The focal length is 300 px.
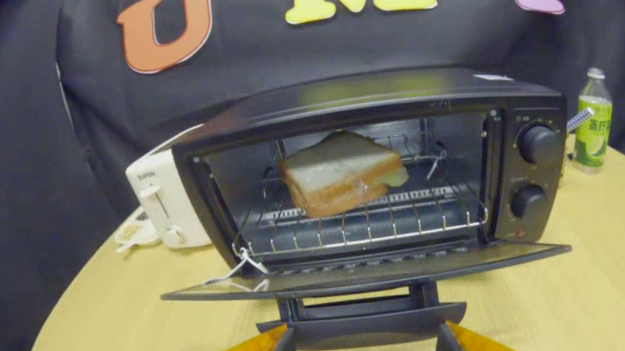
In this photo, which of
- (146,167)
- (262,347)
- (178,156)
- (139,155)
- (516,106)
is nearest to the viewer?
(262,347)

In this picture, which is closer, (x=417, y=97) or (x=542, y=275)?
(x=417, y=97)

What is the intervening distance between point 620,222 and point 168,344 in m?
0.566

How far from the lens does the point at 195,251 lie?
0.399m

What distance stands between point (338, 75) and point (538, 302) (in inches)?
24.34

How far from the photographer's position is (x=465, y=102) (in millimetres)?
157

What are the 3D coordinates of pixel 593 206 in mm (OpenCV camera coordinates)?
(371, 31, 265)

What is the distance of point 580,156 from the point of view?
34.1cm

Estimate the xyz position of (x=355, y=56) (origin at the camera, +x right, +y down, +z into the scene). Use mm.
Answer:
(84, -315, 625)

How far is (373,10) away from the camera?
0.586m

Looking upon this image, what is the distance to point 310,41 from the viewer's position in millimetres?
625

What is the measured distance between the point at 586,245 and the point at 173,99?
874 millimetres

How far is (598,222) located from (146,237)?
2.254ft

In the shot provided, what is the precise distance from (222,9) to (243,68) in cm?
21.0

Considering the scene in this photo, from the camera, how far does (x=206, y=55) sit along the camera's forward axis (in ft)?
2.136

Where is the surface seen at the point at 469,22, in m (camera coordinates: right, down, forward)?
(0.344, -0.445, 0.554)

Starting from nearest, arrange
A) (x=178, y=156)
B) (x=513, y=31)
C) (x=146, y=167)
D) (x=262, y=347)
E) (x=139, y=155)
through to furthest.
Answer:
(x=262, y=347), (x=178, y=156), (x=146, y=167), (x=513, y=31), (x=139, y=155)

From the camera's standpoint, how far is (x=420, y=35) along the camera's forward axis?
589 millimetres

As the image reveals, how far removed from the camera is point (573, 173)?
1.125ft

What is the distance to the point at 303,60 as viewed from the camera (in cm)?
64.0

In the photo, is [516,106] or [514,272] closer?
[516,106]

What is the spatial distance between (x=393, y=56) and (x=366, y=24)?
112 millimetres
